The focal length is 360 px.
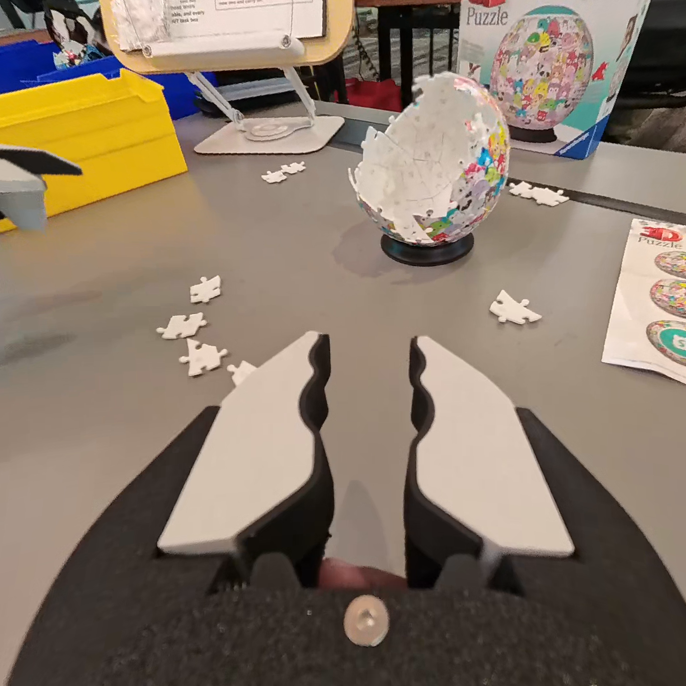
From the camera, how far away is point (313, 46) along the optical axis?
48.8 centimetres

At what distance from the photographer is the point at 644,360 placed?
0.743 ft

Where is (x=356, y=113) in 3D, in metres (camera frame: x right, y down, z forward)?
(0.031, -0.414, 0.704)

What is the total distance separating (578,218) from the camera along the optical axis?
0.360 metres

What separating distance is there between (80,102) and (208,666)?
0.816 meters

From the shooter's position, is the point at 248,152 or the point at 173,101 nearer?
the point at 248,152

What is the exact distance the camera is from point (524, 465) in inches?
2.84

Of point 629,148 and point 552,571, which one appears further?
point 629,148

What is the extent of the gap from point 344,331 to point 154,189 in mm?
425

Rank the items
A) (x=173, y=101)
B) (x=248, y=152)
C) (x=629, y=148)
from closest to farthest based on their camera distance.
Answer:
(x=629, y=148)
(x=248, y=152)
(x=173, y=101)

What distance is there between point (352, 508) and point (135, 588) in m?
0.149

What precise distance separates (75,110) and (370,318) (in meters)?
0.460

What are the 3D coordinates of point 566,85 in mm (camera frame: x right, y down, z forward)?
(263, -295, 426)

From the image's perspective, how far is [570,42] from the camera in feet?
1.326

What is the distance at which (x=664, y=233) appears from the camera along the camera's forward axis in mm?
324

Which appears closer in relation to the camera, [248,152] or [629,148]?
[629,148]

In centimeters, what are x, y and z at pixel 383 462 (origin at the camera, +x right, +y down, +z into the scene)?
(2.5, 7.2, 20.6)

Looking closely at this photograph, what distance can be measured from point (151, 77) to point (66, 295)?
591 millimetres

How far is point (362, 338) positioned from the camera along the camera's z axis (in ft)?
0.928

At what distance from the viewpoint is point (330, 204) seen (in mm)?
457

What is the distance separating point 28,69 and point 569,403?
1.894 metres

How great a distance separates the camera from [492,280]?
31.0cm

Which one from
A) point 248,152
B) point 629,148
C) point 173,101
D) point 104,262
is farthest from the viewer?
point 173,101
